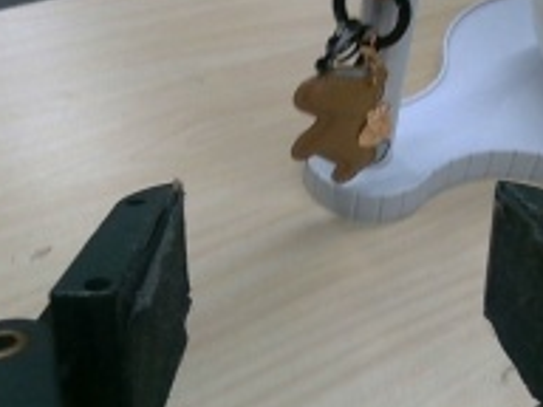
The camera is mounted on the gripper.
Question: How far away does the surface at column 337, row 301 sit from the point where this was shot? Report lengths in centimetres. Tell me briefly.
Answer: Roughly 23.2 cm from the viewpoint.

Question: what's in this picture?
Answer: a robot gripper's two dark jaws are open over a light wooden surface, with a brown charm hanging from a pale stand in front of them.

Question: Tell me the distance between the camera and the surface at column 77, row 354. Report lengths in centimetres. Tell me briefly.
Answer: Roughly 7.3 cm from the viewpoint.

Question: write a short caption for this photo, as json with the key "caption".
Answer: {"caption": "brown keychain charm hanging on a pale stand, seen between open gripper jaws"}

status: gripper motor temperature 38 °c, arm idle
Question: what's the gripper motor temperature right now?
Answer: the gripper motor is at 38 °c.

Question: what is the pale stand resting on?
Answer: it's on a light wood-grain surface.

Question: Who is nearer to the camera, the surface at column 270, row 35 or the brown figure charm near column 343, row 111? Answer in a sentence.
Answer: The brown figure charm near column 343, row 111 is the nearer one.

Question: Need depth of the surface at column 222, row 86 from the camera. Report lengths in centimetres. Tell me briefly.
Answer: Estimated at 32.3 cm.

